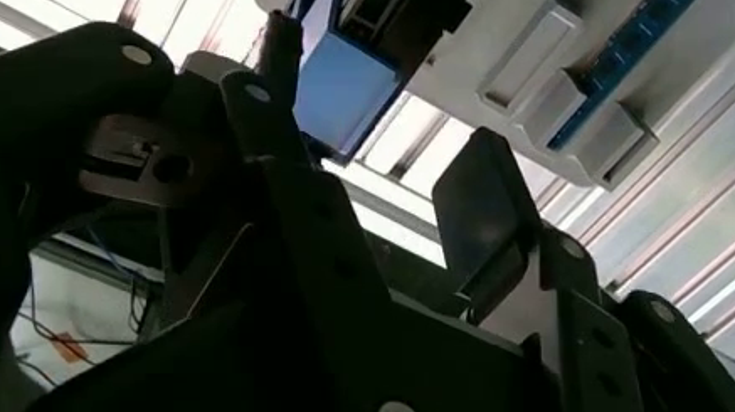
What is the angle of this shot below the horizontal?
around 53 degrees
